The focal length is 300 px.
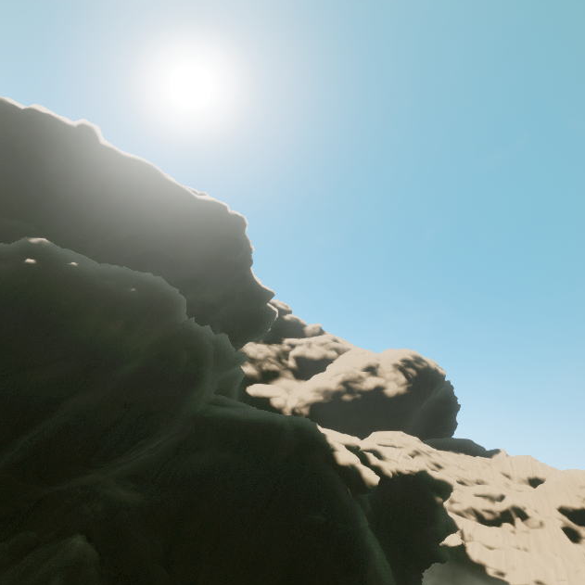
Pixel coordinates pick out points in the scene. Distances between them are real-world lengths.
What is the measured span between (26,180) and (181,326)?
2608 centimetres

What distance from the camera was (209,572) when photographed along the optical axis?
14.3 meters

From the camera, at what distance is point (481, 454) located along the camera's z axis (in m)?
63.7

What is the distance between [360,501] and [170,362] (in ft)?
58.8

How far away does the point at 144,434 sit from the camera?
48.5 ft

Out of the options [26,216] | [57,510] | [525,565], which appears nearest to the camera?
[57,510]

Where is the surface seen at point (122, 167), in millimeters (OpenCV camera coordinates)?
(-19451, -14346, 34111)

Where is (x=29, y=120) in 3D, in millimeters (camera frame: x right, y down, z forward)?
(-27877, -18254, 31539)

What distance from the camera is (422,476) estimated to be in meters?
28.6

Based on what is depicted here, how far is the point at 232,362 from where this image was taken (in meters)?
27.6

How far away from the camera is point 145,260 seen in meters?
30.8

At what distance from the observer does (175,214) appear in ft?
117

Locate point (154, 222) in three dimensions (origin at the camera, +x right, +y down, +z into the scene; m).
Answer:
(-15.47, -7.89, 33.32)

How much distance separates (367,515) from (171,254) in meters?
32.1

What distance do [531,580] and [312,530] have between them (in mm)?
31457

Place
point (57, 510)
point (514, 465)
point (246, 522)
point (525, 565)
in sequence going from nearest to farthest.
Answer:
1. point (57, 510)
2. point (246, 522)
3. point (525, 565)
4. point (514, 465)

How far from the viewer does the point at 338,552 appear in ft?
59.1

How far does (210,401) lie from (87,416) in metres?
11.2

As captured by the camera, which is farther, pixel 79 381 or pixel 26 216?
pixel 26 216

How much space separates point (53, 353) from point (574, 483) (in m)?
64.1

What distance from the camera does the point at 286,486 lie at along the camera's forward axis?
18.7 meters

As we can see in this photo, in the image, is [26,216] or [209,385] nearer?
[209,385]

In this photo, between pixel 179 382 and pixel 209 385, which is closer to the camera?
pixel 179 382
